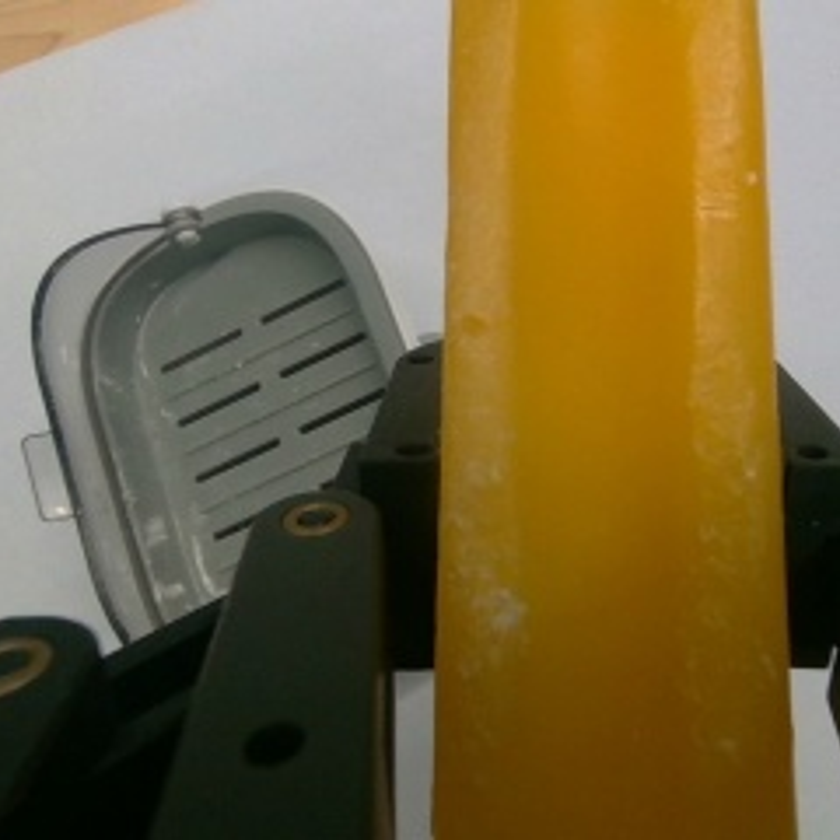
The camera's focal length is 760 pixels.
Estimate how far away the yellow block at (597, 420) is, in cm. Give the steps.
Actual span ~ 3.3 cm
Edges: (446, 420), (775, 420)
Span in the image = 775 - 446 = 329 px
Distance = focal length * actual span / span in the image = 760 * 3.3 / 329 = 7.6 cm
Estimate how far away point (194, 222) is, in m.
0.194
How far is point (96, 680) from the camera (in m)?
0.060
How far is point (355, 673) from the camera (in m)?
0.058
